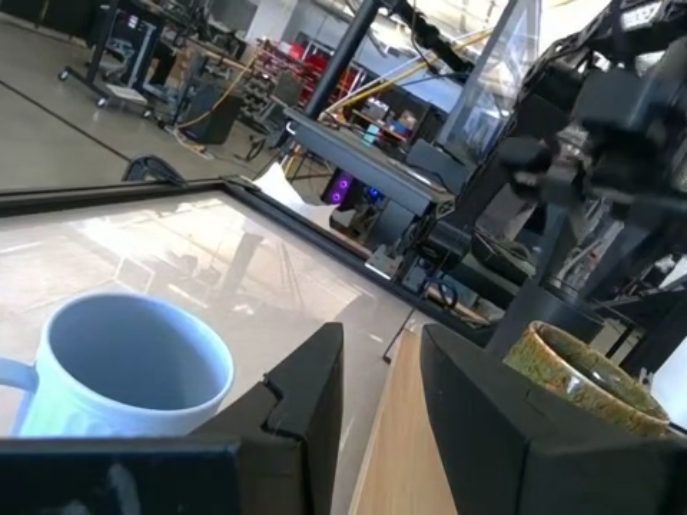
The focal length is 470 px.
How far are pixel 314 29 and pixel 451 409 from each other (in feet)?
12.794

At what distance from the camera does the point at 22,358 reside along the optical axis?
0.254 m

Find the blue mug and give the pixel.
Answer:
(125, 374)

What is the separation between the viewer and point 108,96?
3268 millimetres

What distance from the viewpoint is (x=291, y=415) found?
6.3 cm

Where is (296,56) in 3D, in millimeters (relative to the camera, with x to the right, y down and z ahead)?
(-361, -1560, 3599)

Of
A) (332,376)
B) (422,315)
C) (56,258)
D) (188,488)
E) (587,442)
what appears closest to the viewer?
(188,488)

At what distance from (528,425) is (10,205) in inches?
16.57

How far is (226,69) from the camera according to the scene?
349.8cm

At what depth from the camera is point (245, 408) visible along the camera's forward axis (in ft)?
0.214

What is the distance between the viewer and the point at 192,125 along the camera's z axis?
3401 mm

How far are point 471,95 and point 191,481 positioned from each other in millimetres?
919

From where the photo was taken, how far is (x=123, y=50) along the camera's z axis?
3.413 metres

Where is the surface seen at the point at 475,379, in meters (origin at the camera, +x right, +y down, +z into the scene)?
(0.022, 0.020, 0.076)

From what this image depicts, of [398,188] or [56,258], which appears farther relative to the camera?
[398,188]

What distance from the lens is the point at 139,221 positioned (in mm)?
440

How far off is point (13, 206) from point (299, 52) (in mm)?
3591

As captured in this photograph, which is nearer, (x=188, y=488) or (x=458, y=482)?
(x=188, y=488)
